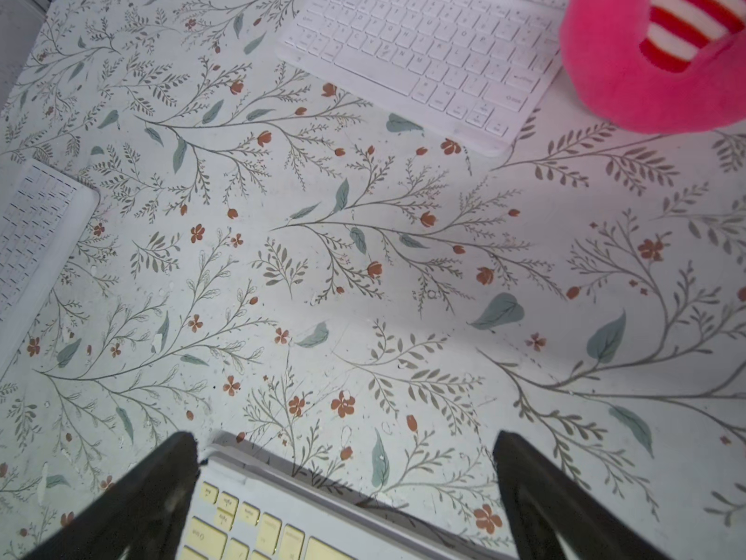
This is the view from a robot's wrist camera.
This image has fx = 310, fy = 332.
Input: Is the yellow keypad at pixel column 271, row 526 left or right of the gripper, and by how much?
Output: Roughly 5.1 cm to the left.
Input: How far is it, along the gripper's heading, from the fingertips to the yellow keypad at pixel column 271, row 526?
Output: Estimated 5.4 cm.
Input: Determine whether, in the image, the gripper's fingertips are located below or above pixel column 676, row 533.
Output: In the image, the gripper's fingertips are above pixel column 676, row 533.
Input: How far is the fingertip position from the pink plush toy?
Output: Looks like 24.3 cm.
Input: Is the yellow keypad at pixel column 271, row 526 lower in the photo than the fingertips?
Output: Yes.
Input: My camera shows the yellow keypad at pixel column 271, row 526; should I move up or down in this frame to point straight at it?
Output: Go down to aim at the yellow keypad at pixel column 271, row 526.
